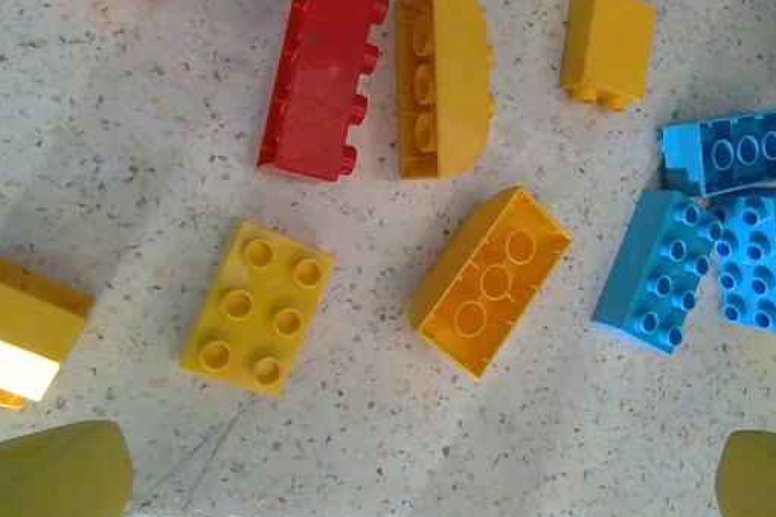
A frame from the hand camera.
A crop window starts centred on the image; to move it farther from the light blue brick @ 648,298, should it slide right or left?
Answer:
left
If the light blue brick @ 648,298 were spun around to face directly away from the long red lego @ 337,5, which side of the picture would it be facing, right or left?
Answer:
right
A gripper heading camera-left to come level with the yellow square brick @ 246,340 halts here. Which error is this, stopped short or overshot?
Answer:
stopped short
